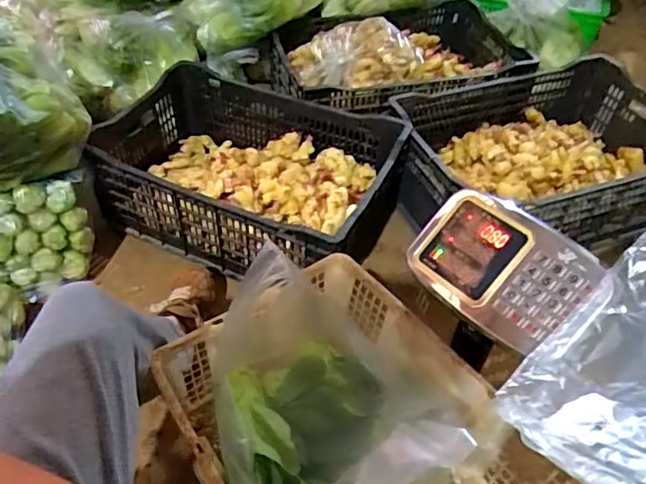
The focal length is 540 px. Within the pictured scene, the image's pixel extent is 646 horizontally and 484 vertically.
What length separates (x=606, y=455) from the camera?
22.31 inches

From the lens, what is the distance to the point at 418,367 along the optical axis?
31.43 inches

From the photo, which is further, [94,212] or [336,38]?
[336,38]

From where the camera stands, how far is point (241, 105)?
51.92 inches

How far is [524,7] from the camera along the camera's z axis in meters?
1.580

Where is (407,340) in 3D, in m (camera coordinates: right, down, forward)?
(0.119, 0.142, 0.802)

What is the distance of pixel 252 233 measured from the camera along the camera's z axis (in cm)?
102.5

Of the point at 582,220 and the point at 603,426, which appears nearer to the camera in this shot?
the point at 603,426

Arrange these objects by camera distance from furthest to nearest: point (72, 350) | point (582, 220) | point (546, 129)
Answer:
1. point (546, 129)
2. point (582, 220)
3. point (72, 350)

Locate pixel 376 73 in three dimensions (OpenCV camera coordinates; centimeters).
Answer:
(12.8, -41.1, 134.3)

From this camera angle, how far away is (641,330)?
66.3 centimetres

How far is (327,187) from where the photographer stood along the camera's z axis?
1176 millimetres

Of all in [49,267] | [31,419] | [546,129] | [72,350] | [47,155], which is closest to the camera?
[31,419]

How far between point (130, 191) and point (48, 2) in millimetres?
675

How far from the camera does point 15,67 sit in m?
0.872

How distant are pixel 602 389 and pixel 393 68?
3.042 feet

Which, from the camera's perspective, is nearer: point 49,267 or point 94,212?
point 49,267

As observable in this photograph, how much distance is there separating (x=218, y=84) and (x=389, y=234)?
1.783ft

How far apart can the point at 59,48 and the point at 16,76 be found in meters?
0.519

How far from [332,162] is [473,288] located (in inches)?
22.19

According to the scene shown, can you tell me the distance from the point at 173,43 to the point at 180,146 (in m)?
0.256

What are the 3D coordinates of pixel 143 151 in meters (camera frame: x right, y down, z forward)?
(-0.405, -0.204, 1.186)

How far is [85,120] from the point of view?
1.009m
